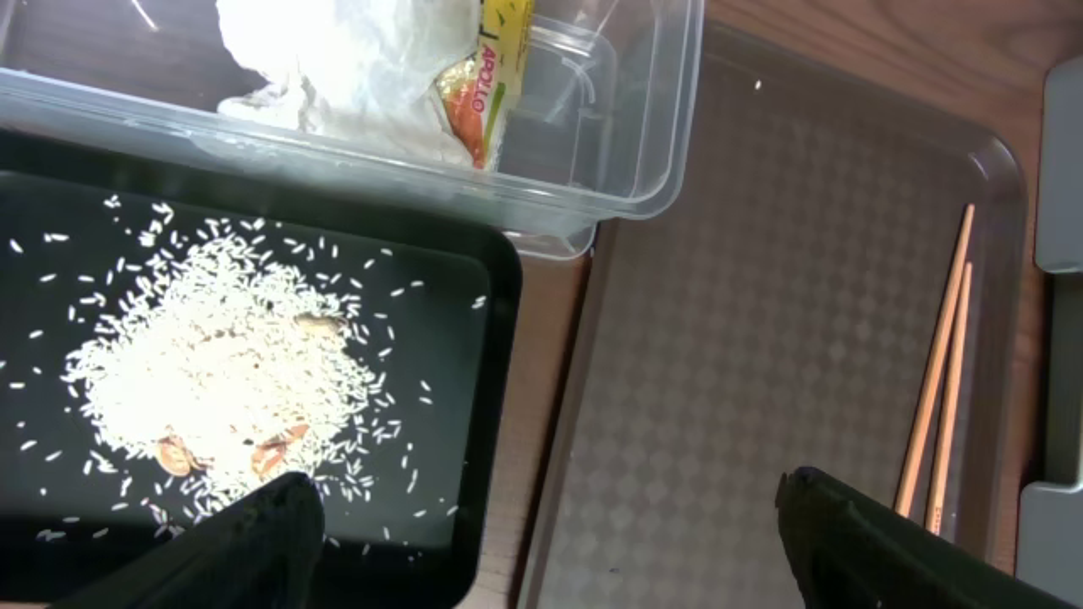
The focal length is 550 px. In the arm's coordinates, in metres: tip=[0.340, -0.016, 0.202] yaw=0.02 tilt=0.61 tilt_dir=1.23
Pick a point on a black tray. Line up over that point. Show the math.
Black tray: pixel (58, 176)
Where the gripper would land: (449, 409)
Offset right in the picture ≈ -0.191 m
Offset up in the picture ≈ 0.112 m
Picture right, in the arm's axes = (cos(yaw), sin(yaw)) = (cos(0.02), sin(0.02)) = (1.000, 0.020)
Picture up, in the arm's axes = (-sin(yaw), cos(yaw)) = (-0.020, 1.000)
Move = offset right * picture right + offset up * picture up = -0.191 * (1.000, 0.020) + 0.112 * (-0.020, 1.000) = (-0.193, 0.108) m
Goal = tip + move = (0.340, -0.016) + (-0.193, 0.108) = (0.147, 0.092) m
Length of the move = sqrt((-0.193)^2 + 0.108^2) = 0.221 m
Already lined up (within 0.02 m)? 0.221 >= 0.02, so no
